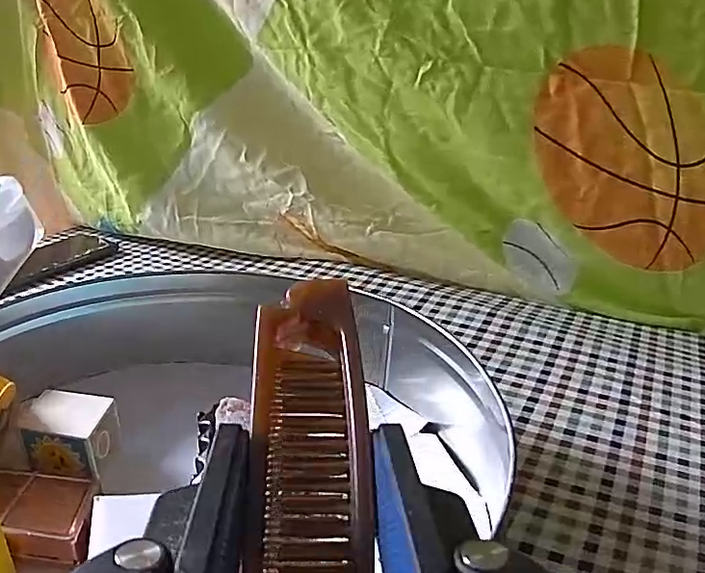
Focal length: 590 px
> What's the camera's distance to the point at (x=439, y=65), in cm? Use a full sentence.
Looking through the camera, the point at (x=439, y=65) is about 40.9 centimetres away.
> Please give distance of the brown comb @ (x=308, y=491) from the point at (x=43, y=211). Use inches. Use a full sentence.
The Euclidean distance from the brown comb @ (x=308, y=491) to the point at (x=43, y=211) measures 26.2 inches.
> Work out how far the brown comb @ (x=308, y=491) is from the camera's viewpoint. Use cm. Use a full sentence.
The estimated depth of the brown comb @ (x=308, y=491) from the camera is 10.9 centimetres.
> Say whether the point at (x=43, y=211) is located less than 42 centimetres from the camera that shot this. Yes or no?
no
